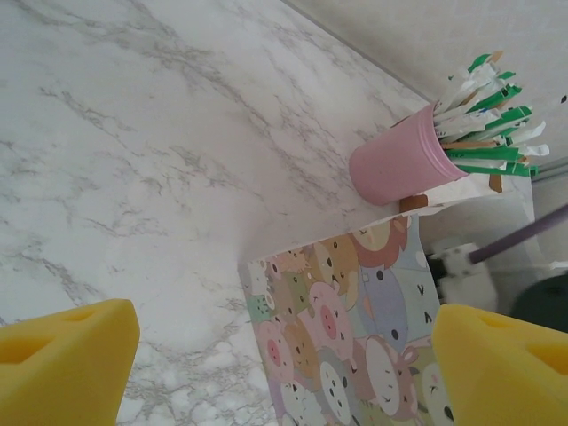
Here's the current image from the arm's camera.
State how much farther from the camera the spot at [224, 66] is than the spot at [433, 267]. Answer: 0.249 metres.
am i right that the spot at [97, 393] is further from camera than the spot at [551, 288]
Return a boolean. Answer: False
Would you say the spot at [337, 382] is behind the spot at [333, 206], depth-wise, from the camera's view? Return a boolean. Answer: False
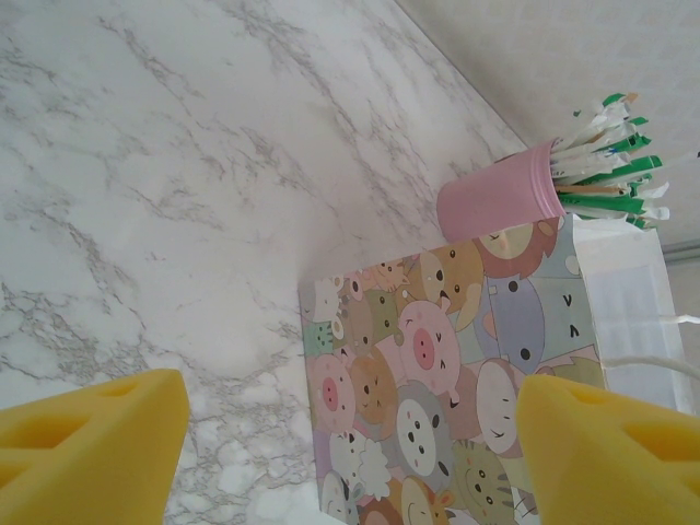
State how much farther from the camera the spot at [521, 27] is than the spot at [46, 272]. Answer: 0.305 metres.
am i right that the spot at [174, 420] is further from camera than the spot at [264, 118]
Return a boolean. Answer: False
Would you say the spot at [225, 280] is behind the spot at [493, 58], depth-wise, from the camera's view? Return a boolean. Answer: False
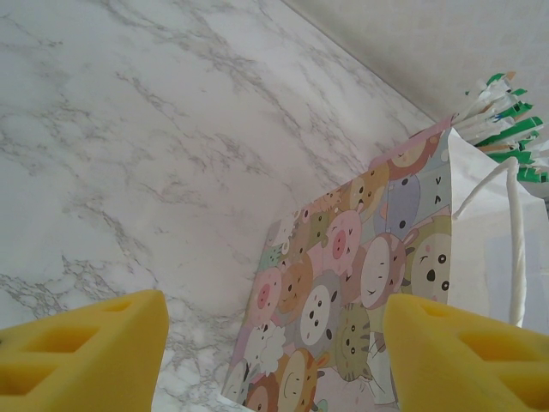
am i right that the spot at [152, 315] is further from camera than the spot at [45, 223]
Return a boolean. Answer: False
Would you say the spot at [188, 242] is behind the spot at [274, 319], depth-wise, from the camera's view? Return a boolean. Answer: True
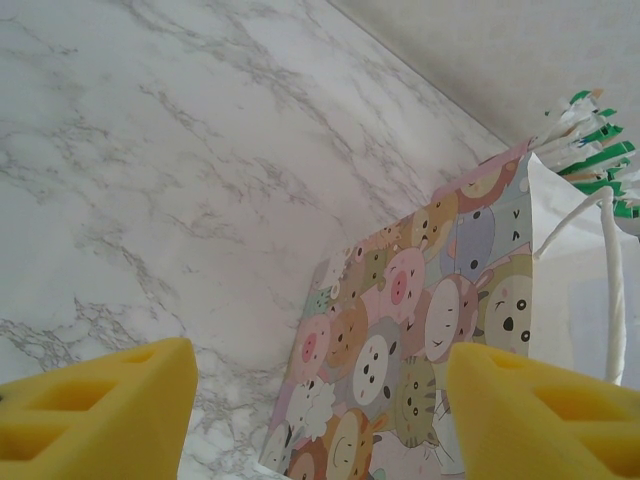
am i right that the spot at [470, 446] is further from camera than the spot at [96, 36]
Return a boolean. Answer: False
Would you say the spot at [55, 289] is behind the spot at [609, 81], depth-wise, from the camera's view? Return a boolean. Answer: False
